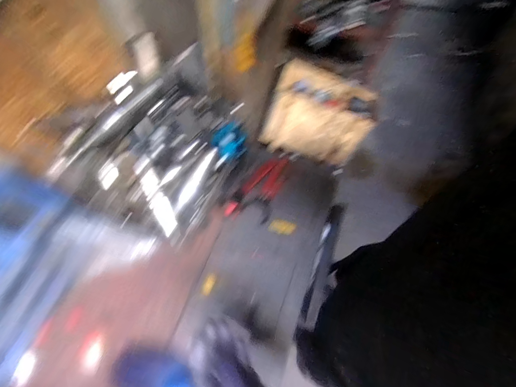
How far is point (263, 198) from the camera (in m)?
0.65
